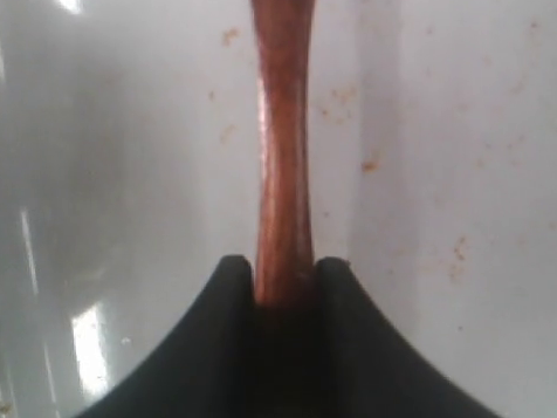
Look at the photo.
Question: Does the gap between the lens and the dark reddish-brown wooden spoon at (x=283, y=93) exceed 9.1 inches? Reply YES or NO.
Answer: NO.

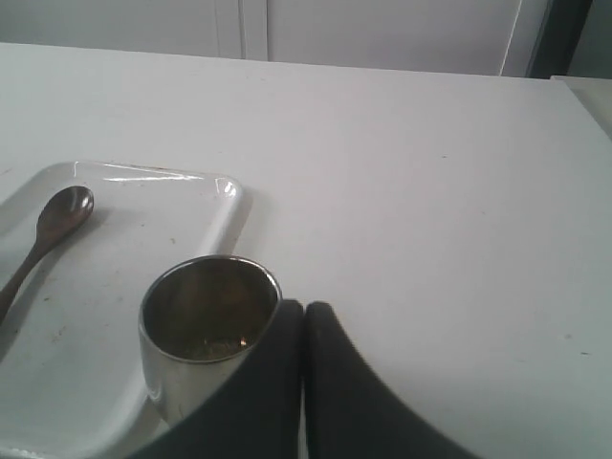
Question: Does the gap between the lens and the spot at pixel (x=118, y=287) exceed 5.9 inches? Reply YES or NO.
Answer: YES.

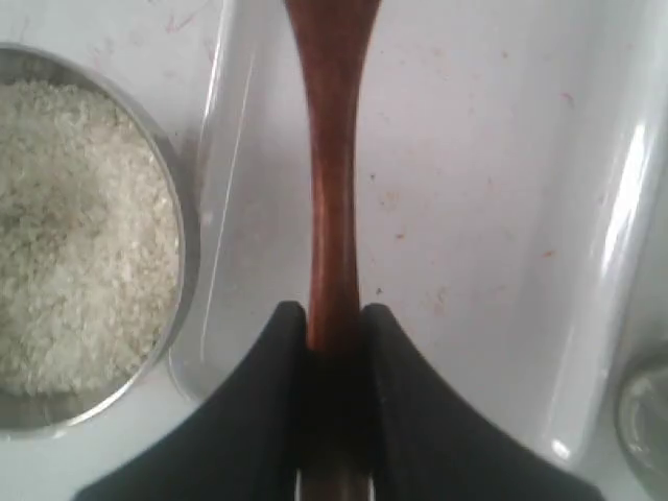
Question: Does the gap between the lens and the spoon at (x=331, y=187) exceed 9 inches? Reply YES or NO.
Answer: NO.

